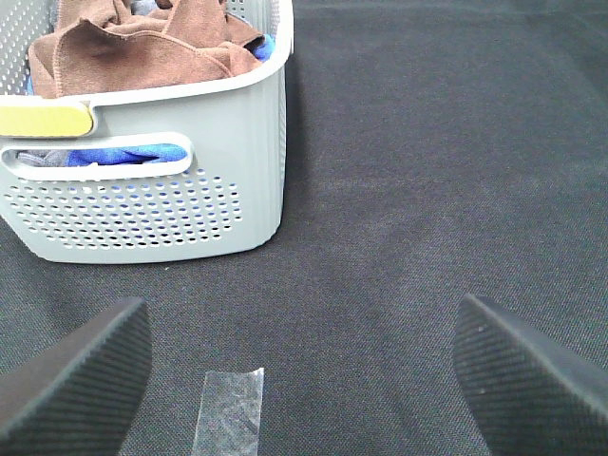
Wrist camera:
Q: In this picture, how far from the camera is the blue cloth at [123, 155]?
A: 335 mm.
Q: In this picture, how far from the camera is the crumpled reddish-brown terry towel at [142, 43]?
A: 446 mm.
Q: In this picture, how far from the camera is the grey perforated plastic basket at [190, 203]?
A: 360 mm.
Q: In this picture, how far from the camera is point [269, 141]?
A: 339 mm.
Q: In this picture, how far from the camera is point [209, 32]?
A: 502 mm.
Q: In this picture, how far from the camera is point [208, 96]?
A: 281 mm.
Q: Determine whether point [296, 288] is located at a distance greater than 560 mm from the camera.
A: No.
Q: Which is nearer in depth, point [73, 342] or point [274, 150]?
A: Point [73, 342].
